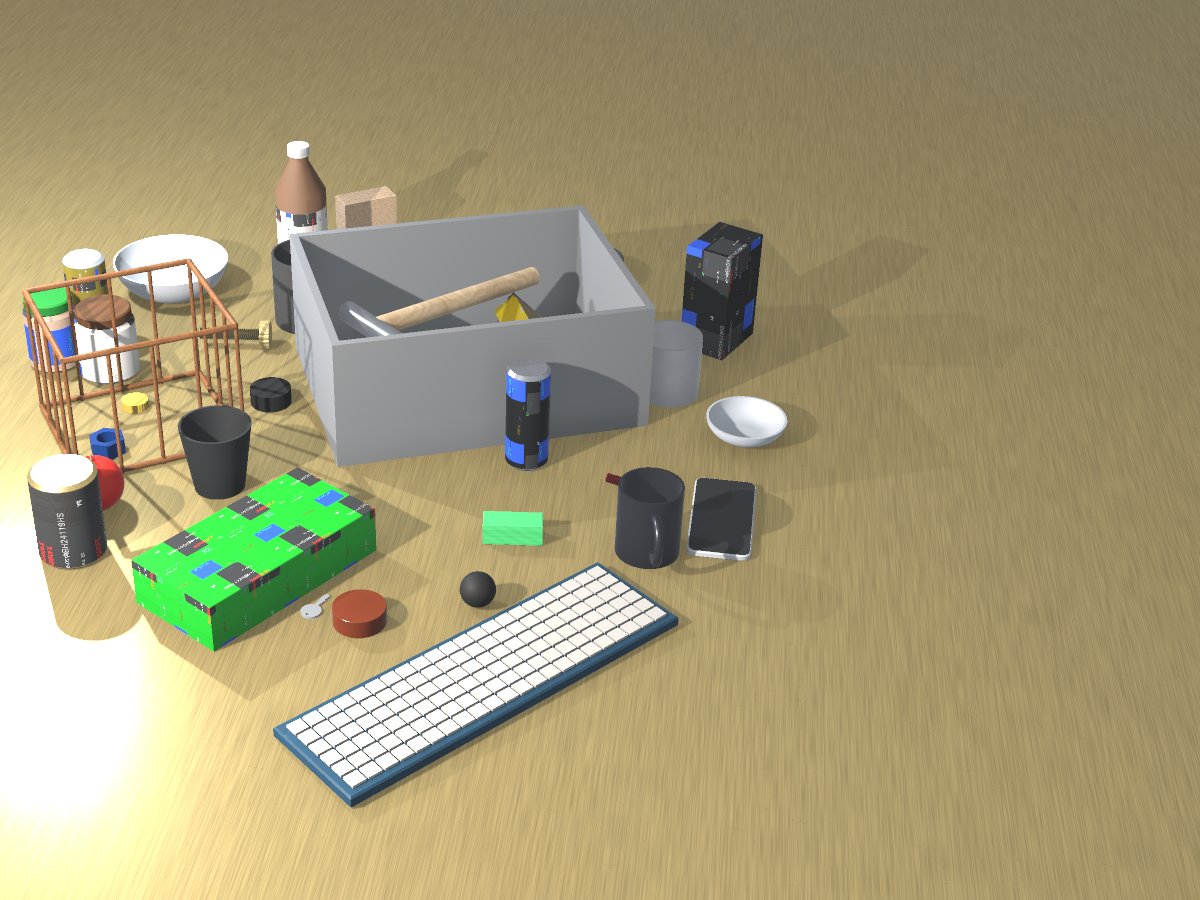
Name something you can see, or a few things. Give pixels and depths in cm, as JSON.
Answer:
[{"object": "mug", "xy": [675, 364], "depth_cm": 228.2}, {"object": "block", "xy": [512, 528], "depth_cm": 203.5}]

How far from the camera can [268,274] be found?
2577 millimetres

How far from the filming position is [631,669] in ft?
6.145

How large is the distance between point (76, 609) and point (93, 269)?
565mm

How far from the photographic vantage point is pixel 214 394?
2279 mm

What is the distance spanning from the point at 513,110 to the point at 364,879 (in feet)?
5.945

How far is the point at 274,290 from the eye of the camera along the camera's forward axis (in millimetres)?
2426

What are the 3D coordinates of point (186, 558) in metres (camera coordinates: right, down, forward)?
(-0.442, 0.116, 1.902)

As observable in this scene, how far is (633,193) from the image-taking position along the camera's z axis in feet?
9.394

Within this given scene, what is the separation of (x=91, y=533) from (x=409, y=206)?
38.86 inches

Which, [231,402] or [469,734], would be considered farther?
[231,402]

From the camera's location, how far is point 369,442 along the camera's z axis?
2.162 metres

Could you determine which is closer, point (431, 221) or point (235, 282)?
point (431, 221)

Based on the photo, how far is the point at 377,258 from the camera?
2359 millimetres

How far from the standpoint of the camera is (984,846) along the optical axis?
1679 millimetres

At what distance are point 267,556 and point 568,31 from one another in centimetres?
184.4

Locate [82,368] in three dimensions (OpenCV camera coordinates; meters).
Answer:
(-0.668, -0.105, 2.298)

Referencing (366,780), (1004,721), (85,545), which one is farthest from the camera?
(85,545)
